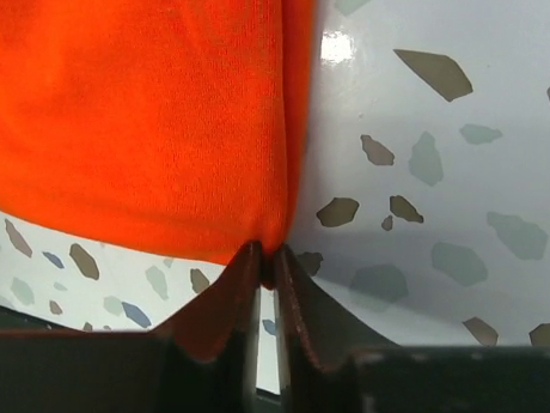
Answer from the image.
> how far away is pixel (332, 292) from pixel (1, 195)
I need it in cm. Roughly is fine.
13
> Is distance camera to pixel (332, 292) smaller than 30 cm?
Yes
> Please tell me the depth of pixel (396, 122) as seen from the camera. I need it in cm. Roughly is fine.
11
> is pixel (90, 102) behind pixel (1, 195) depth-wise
No
